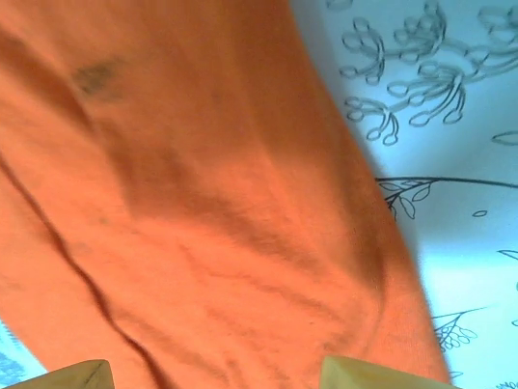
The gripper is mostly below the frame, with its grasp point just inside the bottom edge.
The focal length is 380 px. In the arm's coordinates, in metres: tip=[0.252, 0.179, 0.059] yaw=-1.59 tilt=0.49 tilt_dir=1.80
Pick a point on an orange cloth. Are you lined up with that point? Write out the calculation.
Orange cloth: pixel (139, 174)
Where the gripper would land: (277, 271)
Offset right in the picture ~ -0.051 m
Offset up in the picture ~ 0.028 m
Picture right, in the arm's axes = (cos(yaw), sin(yaw)) = (cos(-1.59), sin(-1.59)) = (-0.019, -1.000)
Picture up, in the arm's axes = (-sin(yaw), cos(yaw)) = (1.000, -0.019)
Move = offset right * picture right + offset up * picture up = -0.051 * (-0.019, -1.000) + 0.028 * (1.000, -0.019) = (0.029, 0.050) m
Target = tip + move = (0.252, 0.179) + (0.029, 0.050) = (0.281, 0.229) m
Distance to move = sqrt(0.029**2 + 0.050**2) = 0.058 m
Lined up (within 0.02 m)? 0.058 >= 0.02, so no
